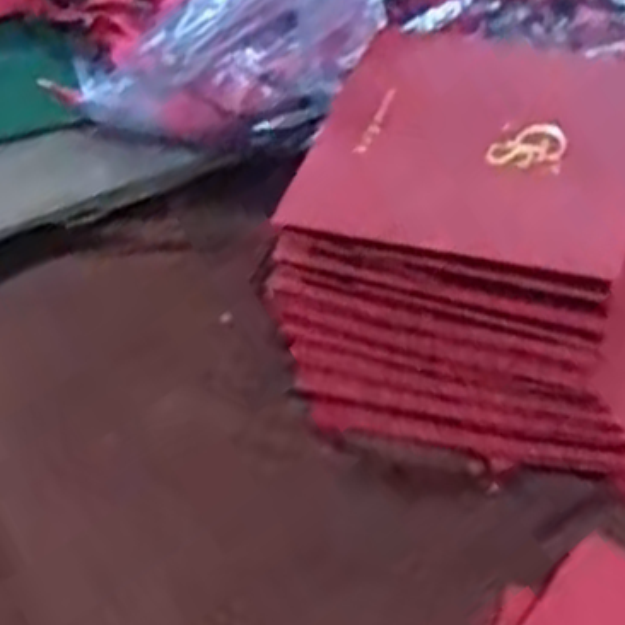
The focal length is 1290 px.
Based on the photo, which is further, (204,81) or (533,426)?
(204,81)

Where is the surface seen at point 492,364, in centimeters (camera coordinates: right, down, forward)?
(7.1, 2.1, 50.9)

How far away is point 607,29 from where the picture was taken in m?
0.60

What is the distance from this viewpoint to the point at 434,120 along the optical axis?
545mm

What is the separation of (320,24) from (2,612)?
292 millimetres

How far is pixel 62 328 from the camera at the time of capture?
541mm

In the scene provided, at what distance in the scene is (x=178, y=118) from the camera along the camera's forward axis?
608 millimetres

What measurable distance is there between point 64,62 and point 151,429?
242 mm

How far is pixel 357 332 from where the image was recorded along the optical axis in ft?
1.71

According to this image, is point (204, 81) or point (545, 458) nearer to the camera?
point (545, 458)

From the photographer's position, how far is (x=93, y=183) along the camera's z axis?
604 mm

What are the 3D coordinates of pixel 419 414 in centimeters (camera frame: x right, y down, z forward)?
(4.3, 4.1, 52.4)

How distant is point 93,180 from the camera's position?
60.5 centimetres

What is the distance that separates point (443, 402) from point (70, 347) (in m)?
0.15

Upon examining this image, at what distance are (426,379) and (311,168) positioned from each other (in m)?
0.10

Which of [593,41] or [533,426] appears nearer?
[533,426]

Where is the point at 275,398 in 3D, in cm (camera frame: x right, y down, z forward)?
(-1.5, 3.6, 53.3)

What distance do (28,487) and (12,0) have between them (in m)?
0.29

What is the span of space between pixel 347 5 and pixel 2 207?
18.3cm

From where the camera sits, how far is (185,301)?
558 millimetres

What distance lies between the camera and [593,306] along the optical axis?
0.49 metres
